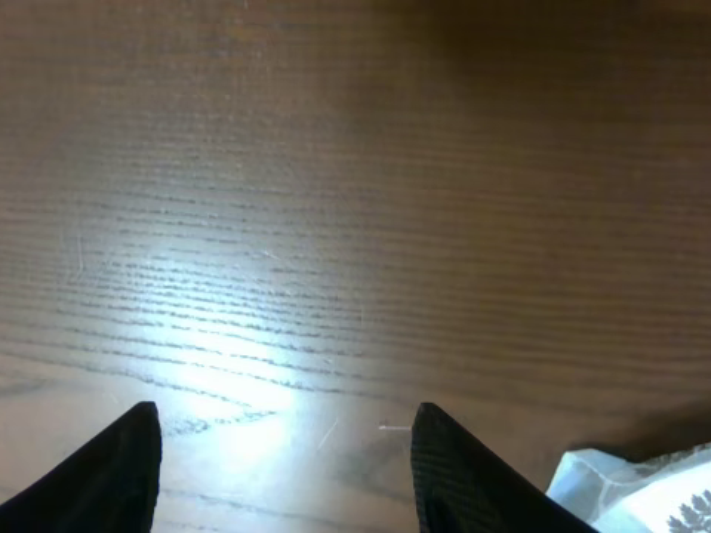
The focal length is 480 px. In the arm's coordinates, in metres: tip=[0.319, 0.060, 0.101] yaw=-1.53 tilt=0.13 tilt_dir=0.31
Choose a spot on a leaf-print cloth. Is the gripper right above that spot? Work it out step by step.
Leaf-print cloth: at (691, 490)
Going straight down, the gripper lands at: (297, 268)
Gap right in the image ~ 0.171 m
Gap up in the image ~ -0.093 m
Image right, in the arm's axes = (cos(yaw), sin(yaw)) = (cos(-1.53), sin(-1.53)) = (0.041, -0.999)
Image up, in the arm's axes = (-sin(yaw), cos(yaw)) = (0.999, 0.041)
Move = gap right * image right + gap up * image up = 0.171 * (0.041, -0.999) + (-0.093) * (0.999, 0.041) = (-0.086, -0.175) m
Goal = tip + move = (0.319, 0.060) + (-0.086, -0.175) = (0.233, -0.115) m
Length of the move = sqrt((-0.086)**2 + (-0.175)**2) = 0.195 m
Lined up (within 0.02 m)? 0.195 >= 0.02, so no
